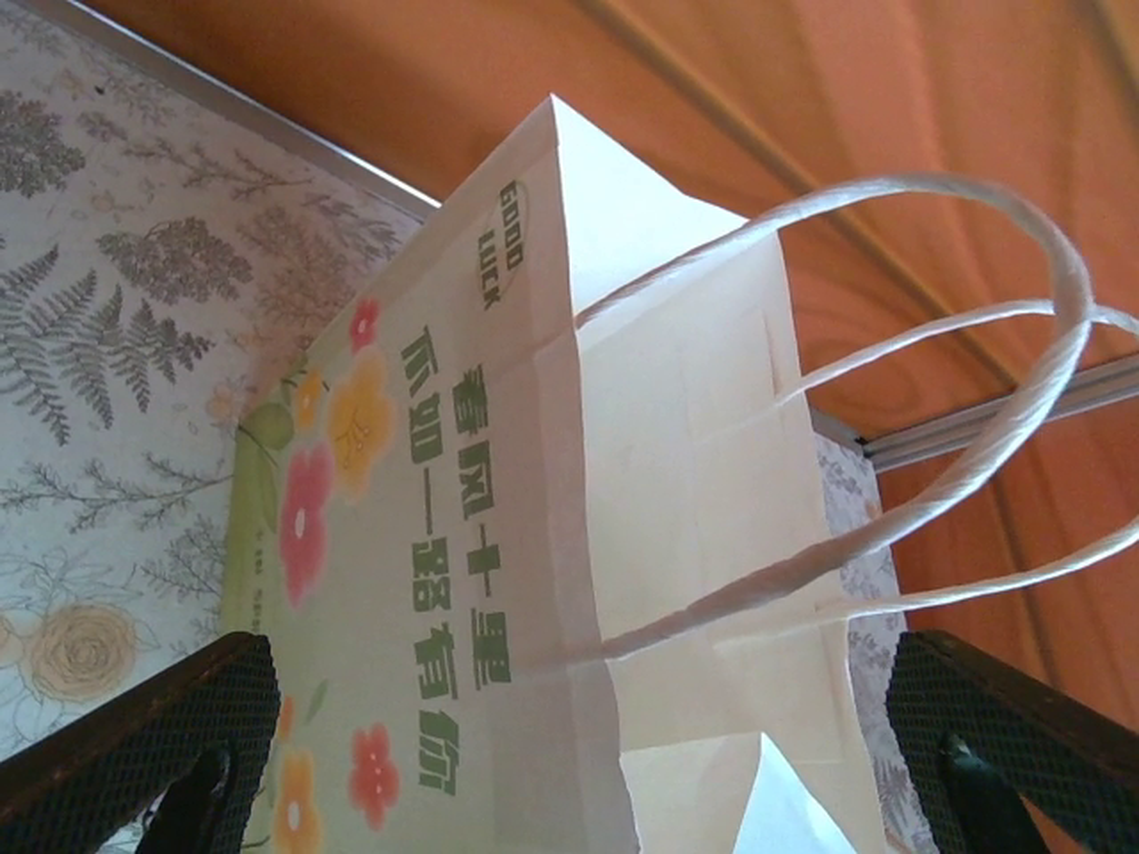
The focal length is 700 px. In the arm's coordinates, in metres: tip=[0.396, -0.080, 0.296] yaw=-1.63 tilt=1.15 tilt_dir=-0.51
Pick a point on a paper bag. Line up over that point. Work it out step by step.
Paper bag: pixel (484, 488)
Going straight down, the gripper lands at: (97, 756)
Error right in the image ≈ 0.030 m
Error up in the image ≈ 0.057 m
Image right, in the arm's axes = (cos(yaw), sin(yaw)) = (cos(-1.63), sin(-1.63)) = (-0.059, -0.998)
Image up, in the arm's axes = (-sin(yaw), cos(yaw)) = (0.998, -0.059)
Move = error right · image right + error up · image up = 0.030 · (-0.059, -0.998) + 0.057 · (0.998, -0.059) = (0.055, -0.033) m
Goal = tip + move = (0.396, -0.080) + (0.055, -0.033) = (0.451, -0.113) m
Distance to move = √(0.055² + (-0.033)²) = 0.064 m
Already lined up (within 0.02 m)? 0.064 ≥ 0.02, so no
